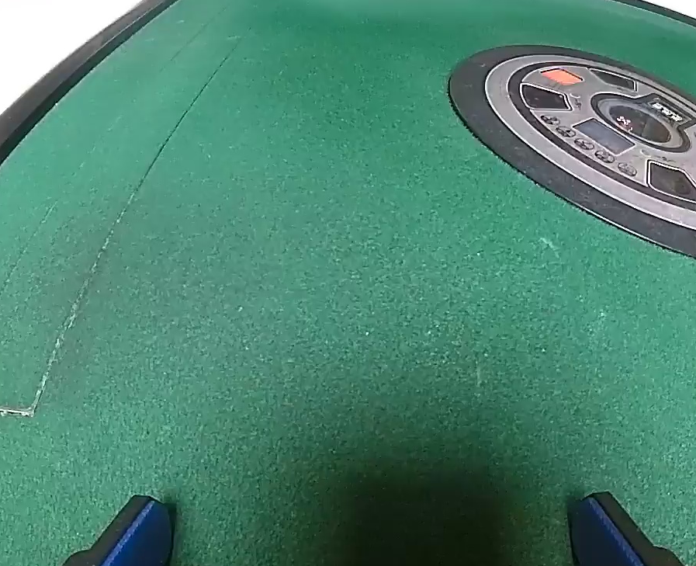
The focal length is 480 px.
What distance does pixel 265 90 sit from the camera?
257 millimetres

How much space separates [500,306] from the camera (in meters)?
0.147

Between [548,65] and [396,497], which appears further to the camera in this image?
[548,65]

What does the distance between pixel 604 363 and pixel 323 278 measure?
3.69 inches

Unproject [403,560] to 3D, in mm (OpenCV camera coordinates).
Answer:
(13, 64, 98)

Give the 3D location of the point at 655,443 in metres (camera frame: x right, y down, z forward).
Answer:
(0.089, 0.043, 0.112)

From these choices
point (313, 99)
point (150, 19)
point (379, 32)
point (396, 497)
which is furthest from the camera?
point (150, 19)

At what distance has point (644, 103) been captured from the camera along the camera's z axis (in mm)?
254

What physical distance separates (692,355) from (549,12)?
1.305 feet

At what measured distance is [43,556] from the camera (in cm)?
9.7

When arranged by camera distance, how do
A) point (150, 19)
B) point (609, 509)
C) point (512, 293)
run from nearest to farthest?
point (609, 509) → point (512, 293) → point (150, 19)

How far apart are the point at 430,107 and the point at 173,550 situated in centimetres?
22.4

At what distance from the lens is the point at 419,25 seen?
0.332 meters

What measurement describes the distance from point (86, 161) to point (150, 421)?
0.552 ft

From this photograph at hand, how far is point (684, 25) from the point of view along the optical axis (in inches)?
18.22

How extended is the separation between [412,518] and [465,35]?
0.332 meters

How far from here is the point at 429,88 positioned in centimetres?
25.1

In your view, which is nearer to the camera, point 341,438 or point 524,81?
point 341,438

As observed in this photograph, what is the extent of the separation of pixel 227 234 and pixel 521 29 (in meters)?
0.316

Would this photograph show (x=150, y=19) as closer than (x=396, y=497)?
No

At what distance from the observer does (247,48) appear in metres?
0.310

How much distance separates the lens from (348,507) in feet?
0.352

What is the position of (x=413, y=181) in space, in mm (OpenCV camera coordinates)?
(26, -42, 191)
